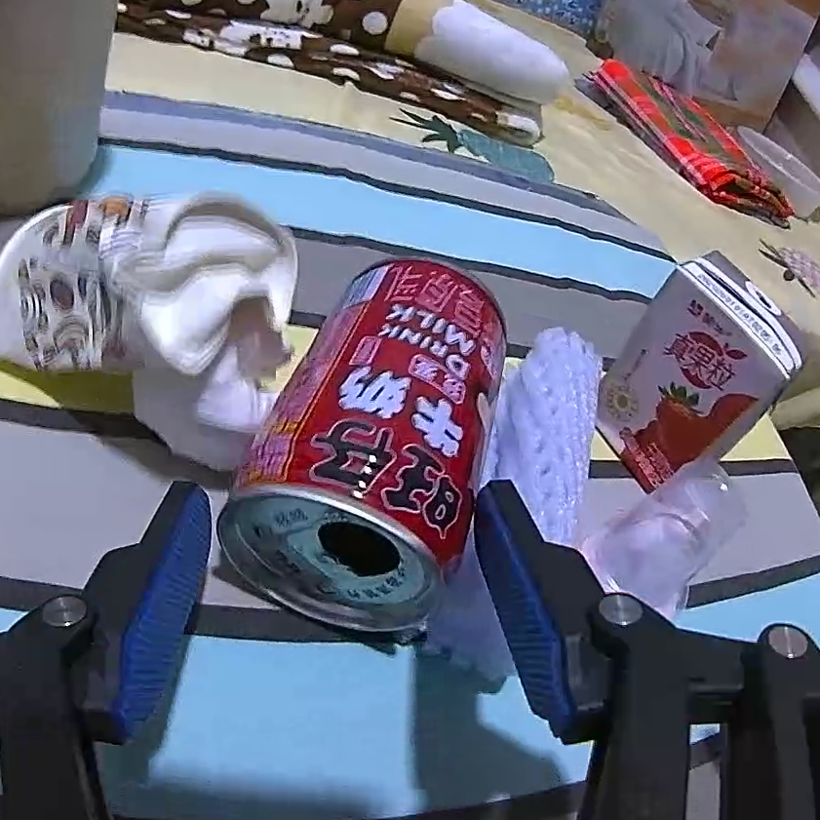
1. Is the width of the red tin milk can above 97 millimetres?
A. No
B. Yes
A
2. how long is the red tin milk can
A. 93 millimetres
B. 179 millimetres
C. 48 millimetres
A
